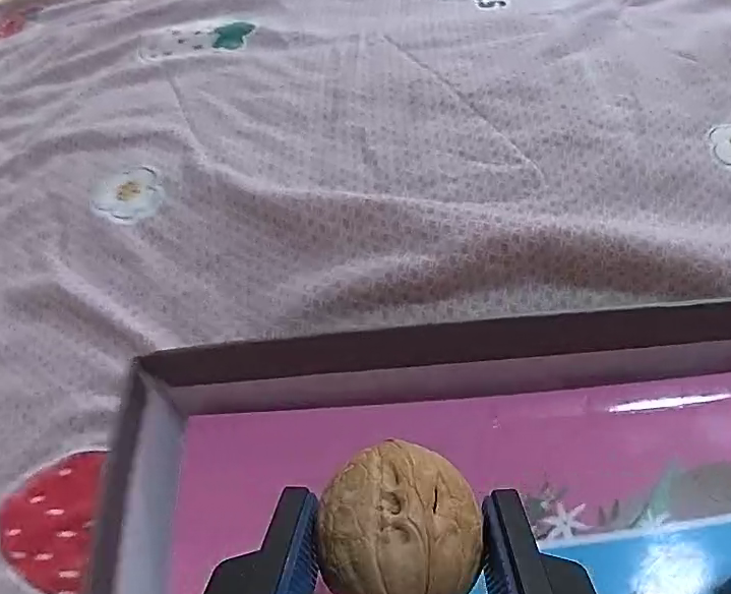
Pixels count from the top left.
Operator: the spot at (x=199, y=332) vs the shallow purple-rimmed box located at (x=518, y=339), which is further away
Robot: The spot at (x=199, y=332) is farther.
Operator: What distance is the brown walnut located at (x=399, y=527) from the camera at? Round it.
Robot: It's roughly 0.10 m from the lens.
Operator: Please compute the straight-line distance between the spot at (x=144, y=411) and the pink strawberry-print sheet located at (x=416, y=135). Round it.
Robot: approx 0.16 m
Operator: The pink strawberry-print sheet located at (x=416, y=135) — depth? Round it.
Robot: I'd estimate 0.26 m.
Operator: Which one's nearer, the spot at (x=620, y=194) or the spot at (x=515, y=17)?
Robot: The spot at (x=620, y=194), I think.
